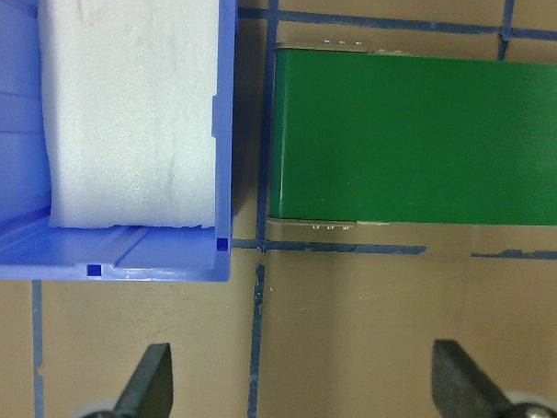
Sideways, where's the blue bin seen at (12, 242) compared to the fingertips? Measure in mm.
The left/right displacement of the blue bin seen at (12, 242) relative to the tool tip is 229 millimeters left.
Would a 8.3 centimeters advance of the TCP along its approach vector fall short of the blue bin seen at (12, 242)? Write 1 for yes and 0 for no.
1
